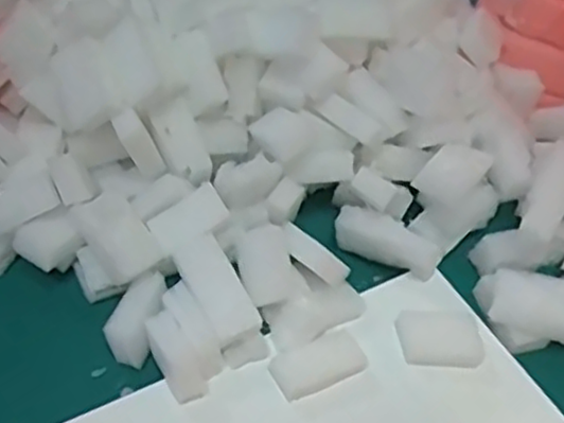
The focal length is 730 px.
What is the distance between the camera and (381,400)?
40.4 centimetres

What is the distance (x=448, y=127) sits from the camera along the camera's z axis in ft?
1.570

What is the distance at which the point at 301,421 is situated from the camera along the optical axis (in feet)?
1.275

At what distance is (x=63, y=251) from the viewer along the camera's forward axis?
0.407 m

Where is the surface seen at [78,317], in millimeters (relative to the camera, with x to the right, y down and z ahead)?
(-117, 61, 410)

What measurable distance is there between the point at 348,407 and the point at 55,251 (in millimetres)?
182

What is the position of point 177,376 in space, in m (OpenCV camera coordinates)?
(-0.055, 0.087, 0.380)

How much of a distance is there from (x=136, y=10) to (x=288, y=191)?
5.72 inches

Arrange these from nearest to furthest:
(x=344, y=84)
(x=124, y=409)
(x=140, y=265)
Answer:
(x=124, y=409), (x=140, y=265), (x=344, y=84)

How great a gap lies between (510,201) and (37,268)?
29.9cm

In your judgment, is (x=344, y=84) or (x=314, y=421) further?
(x=344, y=84)

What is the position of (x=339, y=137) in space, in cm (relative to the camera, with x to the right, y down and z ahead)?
(3.4, -4.6, 46.2)

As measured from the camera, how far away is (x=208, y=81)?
1.440 ft

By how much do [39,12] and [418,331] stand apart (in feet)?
0.945

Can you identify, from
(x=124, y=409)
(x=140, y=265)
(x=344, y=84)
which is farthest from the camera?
(x=344, y=84)

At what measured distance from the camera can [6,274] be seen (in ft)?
1.370

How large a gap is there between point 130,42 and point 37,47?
56 millimetres

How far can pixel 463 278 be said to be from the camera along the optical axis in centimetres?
47.7

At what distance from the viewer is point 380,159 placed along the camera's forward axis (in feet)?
1.570

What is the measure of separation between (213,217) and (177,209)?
0.072 feet

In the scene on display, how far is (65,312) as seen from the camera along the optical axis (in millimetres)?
414

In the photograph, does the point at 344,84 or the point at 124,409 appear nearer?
the point at 124,409
